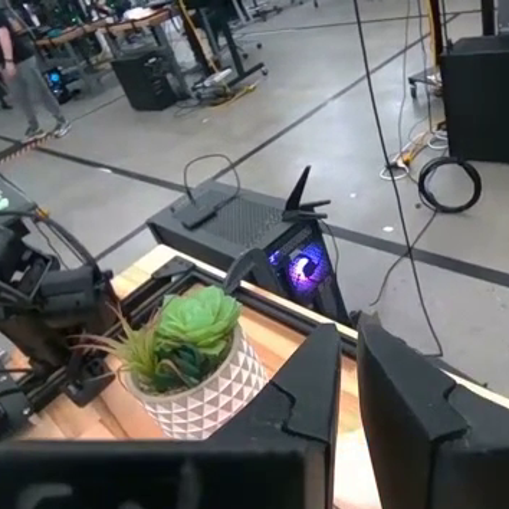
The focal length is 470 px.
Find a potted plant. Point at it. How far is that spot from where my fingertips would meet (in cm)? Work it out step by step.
Where the fingertips would meet: at (352, 342), depth: about 10.9 cm
Potted plant: at (191, 373), depth: about 45.7 cm
Forward = object depth - fingertip depth = 45.7 - 10.9 = 34.8 cm
Right of the fingertips: about -12.3 cm
Down from the fingertips: about 8.9 cm
Straight-line distance = sqrt(forward^2 + right^2 + down^2) = sqrt(34.8^2 + (-12.3)^2 + 8.9^2) = 38.0 cm
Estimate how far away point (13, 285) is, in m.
0.490
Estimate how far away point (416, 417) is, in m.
0.071
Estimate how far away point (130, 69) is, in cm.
495.4
